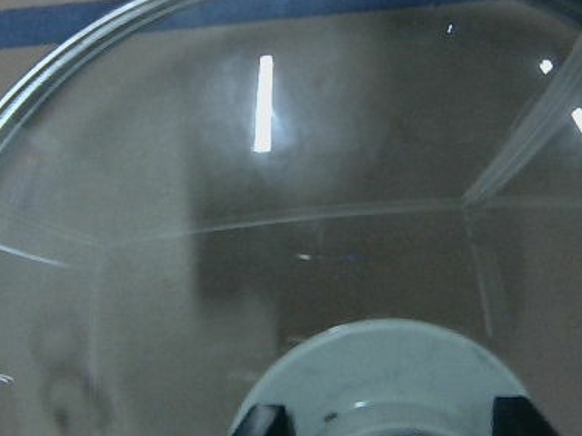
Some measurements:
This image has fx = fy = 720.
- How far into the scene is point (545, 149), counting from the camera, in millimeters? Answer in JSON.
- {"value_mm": 190}
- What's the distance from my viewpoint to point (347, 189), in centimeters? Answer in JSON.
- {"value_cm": 19.5}
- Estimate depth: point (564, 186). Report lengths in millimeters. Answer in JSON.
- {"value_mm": 192}
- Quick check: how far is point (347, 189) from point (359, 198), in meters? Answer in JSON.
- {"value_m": 0.004}
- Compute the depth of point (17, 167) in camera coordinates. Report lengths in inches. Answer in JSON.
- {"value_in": 7.7}
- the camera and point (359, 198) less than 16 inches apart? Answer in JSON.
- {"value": true}
